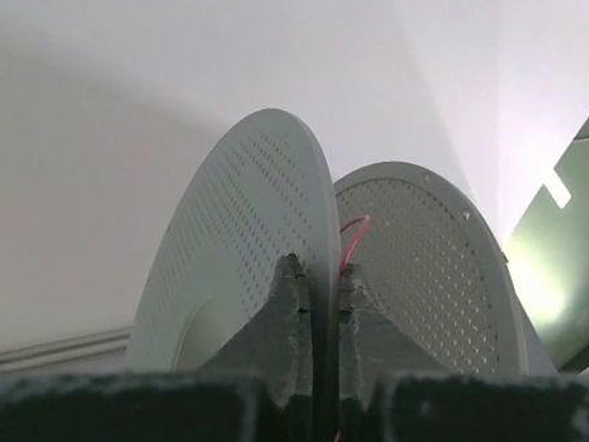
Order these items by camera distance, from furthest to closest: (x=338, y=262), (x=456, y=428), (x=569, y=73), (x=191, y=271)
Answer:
(x=569, y=73) > (x=191, y=271) > (x=338, y=262) > (x=456, y=428)

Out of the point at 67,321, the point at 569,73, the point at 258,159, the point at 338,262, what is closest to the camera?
the point at 338,262

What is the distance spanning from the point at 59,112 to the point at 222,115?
16.7 centimetres

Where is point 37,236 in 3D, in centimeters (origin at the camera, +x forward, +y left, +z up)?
(73.0, 31.9, -1.8)

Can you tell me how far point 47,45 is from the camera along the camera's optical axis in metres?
0.520

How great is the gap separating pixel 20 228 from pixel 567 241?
1.443m

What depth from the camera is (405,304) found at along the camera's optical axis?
200 mm

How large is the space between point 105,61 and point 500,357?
0.495 m

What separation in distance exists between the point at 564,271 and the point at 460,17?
139.9 centimetres

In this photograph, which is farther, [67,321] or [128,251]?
[67,321]

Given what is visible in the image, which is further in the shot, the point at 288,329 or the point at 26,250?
the point at 26,250

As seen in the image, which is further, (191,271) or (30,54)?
(30,54)

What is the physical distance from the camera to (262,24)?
55.7 centimetres

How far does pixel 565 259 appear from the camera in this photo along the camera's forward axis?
5.553ft

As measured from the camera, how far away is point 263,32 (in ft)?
1.856

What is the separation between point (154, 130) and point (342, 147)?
24.2 centimetres

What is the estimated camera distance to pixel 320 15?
56.4 centimetres

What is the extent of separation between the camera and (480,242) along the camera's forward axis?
17.6 cm

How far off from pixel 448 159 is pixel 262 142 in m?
0.688

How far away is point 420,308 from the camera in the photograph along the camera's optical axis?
19.3 centimetres

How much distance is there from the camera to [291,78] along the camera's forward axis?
0.624 m

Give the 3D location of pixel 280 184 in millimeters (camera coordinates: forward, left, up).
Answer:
(171, 4, 11)

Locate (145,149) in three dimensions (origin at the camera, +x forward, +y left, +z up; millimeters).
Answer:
(656, 168, 82)
